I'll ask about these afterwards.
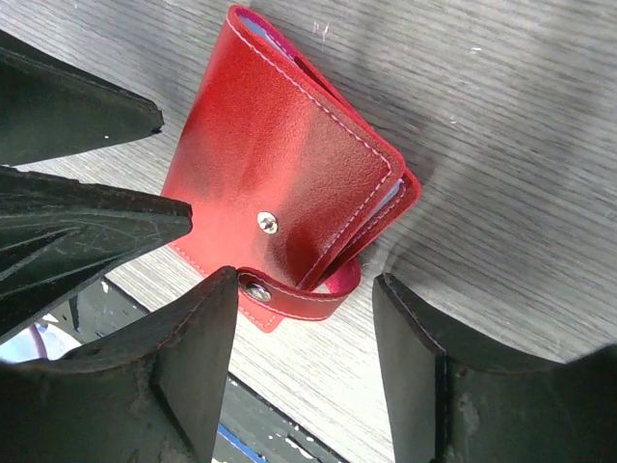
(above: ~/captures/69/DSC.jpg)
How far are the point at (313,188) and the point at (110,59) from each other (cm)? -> 11.8 centimeters
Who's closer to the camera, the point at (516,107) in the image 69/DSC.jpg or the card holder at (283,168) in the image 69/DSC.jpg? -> The point at (516,107) in the image 69/DSC.jpg
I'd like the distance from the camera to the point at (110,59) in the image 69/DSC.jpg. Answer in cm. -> 18.0 centimeters
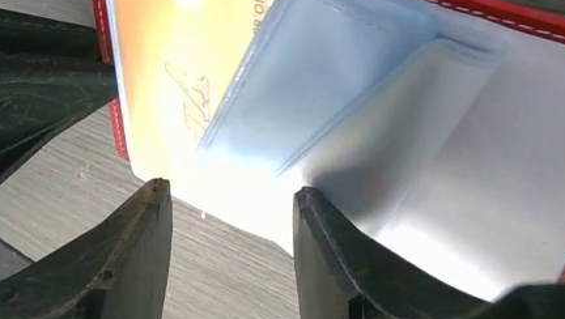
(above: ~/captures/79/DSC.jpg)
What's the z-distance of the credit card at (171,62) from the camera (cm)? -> 16.1 centimeters
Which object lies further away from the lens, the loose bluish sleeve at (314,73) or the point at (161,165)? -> The point at (161,165)
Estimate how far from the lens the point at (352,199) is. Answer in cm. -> 14.3 centimeters
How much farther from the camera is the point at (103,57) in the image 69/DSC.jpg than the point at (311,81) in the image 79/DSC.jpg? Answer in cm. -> 4.6 centimeters
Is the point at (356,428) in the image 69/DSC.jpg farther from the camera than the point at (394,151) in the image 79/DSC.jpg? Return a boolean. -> True
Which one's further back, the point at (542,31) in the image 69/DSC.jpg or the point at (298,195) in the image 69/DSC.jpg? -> The point at (298,195) in the image 69/DSC.jpg
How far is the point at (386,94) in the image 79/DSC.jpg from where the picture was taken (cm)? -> 12.6 centimeters
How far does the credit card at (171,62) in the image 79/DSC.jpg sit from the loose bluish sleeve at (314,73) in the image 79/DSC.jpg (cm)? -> 4.8 centimeters
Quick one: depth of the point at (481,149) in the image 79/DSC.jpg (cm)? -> 12.0 centimeters
